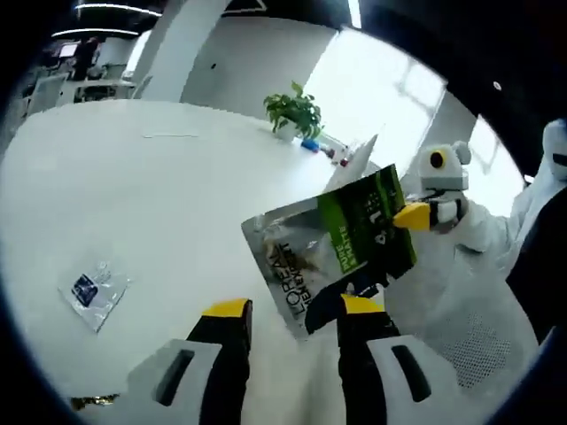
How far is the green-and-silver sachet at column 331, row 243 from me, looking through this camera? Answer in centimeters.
15.1 cm.

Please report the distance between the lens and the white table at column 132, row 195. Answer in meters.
0.177 m.

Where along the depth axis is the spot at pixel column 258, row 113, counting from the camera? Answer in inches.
99.1 in.

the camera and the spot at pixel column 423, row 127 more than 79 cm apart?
Yep.

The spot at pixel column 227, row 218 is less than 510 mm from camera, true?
Yep.

